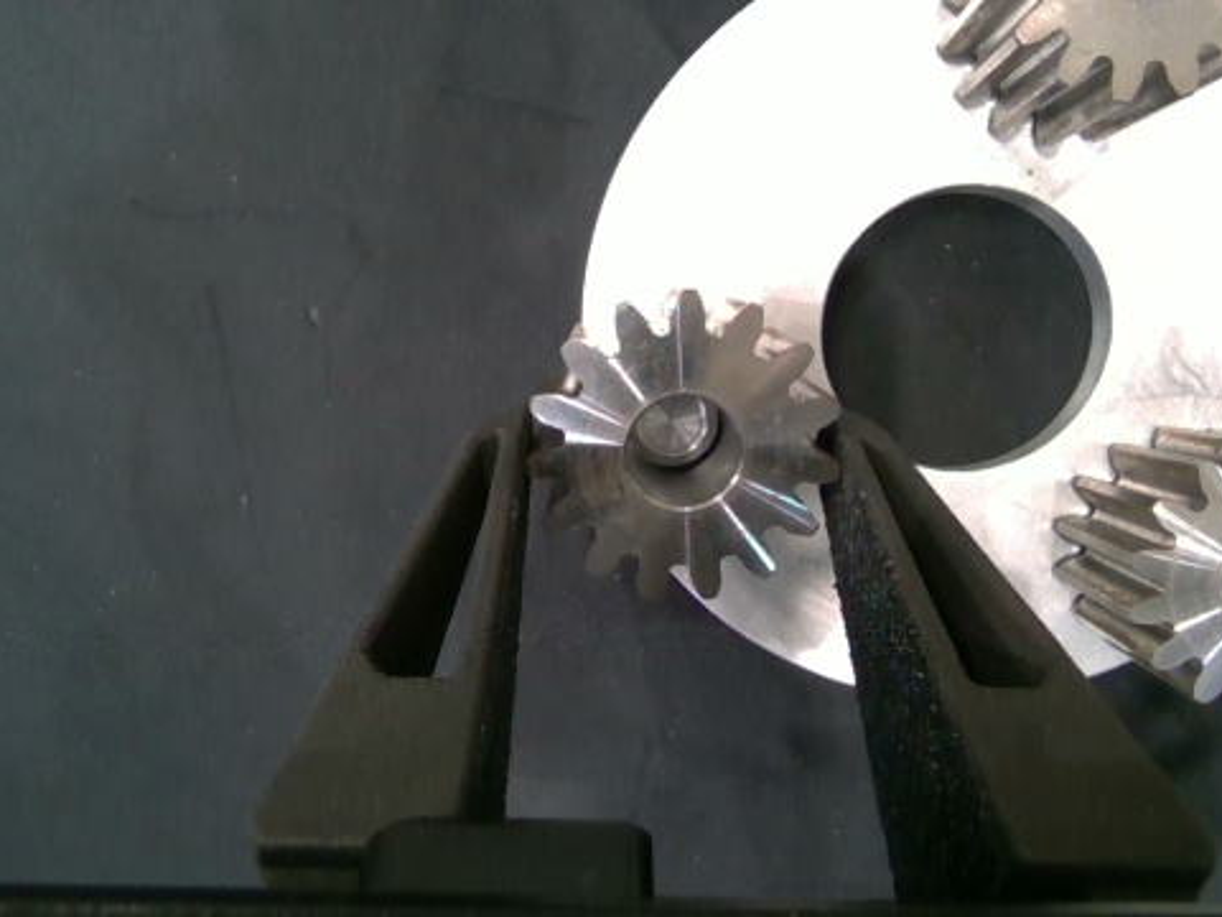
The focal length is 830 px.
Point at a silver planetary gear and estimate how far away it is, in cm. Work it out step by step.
Position in the image: (686, 457)
Edges: (553, 495), (819, 392)
Span in pixels = √((819 - 553)² + (495 - 392)²) = 285 px
Actual span ≈ 3.8 cm
Depth = focal length · actual span / span in pixels = 830 · 3.8 / 285 = 11.1 cm
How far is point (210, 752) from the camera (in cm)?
17.8
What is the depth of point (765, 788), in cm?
16.9
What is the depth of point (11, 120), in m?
0.164
